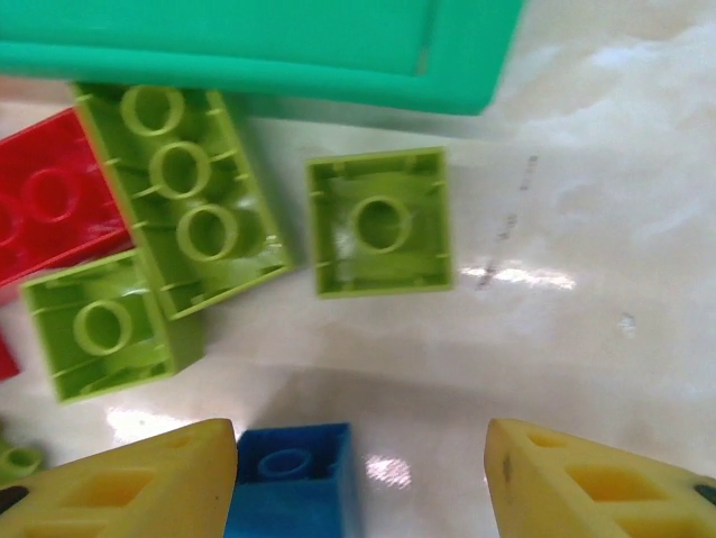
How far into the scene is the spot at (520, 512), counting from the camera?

Approximately 75 mm.

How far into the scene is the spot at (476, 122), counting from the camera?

Approximately 118 mm.

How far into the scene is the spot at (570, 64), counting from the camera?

Approximately 115 mm.

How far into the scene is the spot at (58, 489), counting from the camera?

Approximately 63 mm.

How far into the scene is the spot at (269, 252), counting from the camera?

Approximately 117 mm.

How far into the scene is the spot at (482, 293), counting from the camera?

Approximately 121 mm.

